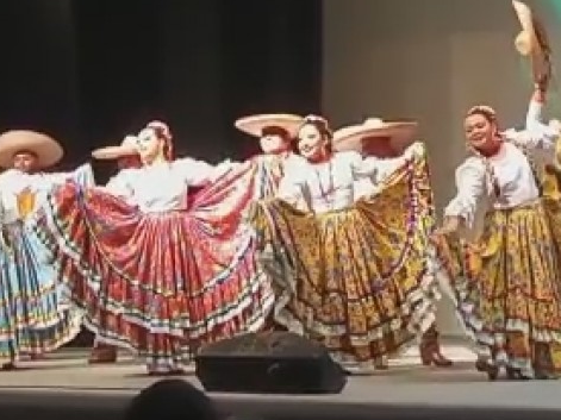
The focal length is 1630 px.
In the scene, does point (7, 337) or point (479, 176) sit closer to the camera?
point (479, 176)

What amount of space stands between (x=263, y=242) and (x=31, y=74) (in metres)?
3.82

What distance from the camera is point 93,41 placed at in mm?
10245

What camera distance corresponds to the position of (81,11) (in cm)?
1017

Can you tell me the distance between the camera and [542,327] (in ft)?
20.4

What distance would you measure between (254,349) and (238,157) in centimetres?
423

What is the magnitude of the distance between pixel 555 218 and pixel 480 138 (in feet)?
1.38

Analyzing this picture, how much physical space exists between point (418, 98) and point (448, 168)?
18.9 inches

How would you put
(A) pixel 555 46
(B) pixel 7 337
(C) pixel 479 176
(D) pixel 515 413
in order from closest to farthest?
1. (D) pixel 515 413
2. (C) pixel 479 176
3. (B) pixel 7 337
4. (A) pixel 555 46

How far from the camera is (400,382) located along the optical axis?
622cm

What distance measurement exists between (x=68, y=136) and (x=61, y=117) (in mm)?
139

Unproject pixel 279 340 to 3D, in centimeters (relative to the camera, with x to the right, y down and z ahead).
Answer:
(0, 48, 596)

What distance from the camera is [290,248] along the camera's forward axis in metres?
6.62

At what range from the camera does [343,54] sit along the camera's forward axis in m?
10.4

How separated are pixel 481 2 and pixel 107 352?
3.25 meters

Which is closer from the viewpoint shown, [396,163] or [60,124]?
[396,163]

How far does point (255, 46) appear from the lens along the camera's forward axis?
33.4 ft

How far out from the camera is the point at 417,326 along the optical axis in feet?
22.0

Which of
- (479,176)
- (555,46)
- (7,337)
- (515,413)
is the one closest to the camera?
(515,413)

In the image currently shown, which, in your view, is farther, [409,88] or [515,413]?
[409,88]

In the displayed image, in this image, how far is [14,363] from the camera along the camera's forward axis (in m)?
7.75

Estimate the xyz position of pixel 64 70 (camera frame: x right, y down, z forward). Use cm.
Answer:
(-131, -85, 989)

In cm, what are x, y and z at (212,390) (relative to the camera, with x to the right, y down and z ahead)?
(-25, 66, 594)
